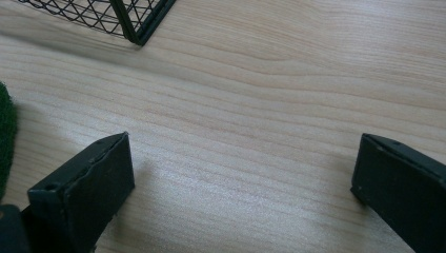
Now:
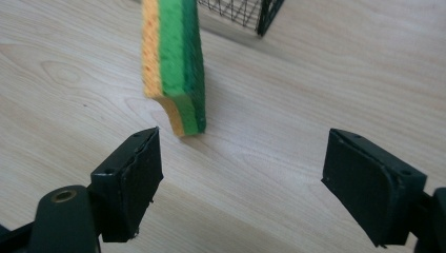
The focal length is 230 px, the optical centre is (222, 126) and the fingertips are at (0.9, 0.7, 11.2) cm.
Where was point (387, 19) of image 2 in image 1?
[339, 3]
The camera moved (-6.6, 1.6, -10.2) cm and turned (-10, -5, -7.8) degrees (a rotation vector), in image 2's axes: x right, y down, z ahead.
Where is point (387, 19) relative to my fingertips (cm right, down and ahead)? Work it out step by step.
In image 1: (339, 3)
Lens distortion: small
With the camera's turn undone = (339, 3) rotated by (10, 5, 7.8) degrees = (403, -41)
Disparity in y = -41 − 19 = -60 px
Pixels from centre = -41 − 126 = -167 px
Depth = (focal length × move down − pixels from centre × move ahead) ÷ disparity = (230 × 1.6 − (-167) × (-10.2)) ÷ (-60) = (368 − 1703.4) ÷ (-60) = -1335.4 ÷ (-60) = 22.3 cm
Right of the camera ≈ 16.2 cm
Down from the camera ≈ -10.4 cm
Offset = (right, down, depth) − fingertips = (16.2, -10.4, 22.3) − (0.9, 0.7, 11.2) = (15.3, -11.1, 11.1) cm
If I closed now, would that point be between the fingertips? no
